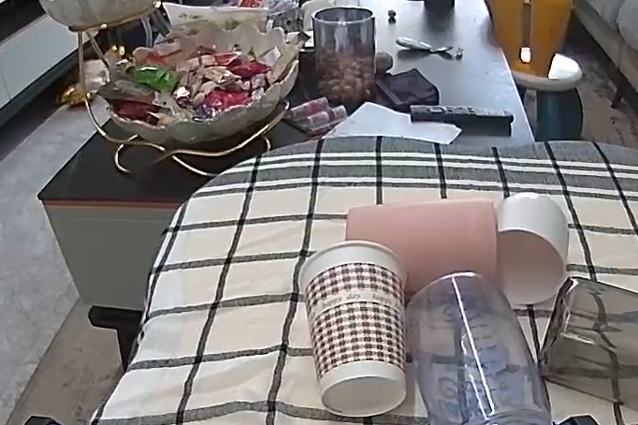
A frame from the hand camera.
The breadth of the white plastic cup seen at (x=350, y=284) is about 5.6 centimeters.
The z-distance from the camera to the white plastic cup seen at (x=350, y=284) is 34.8 centimeters.
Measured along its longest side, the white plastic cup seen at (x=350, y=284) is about 10.9 centimeters.
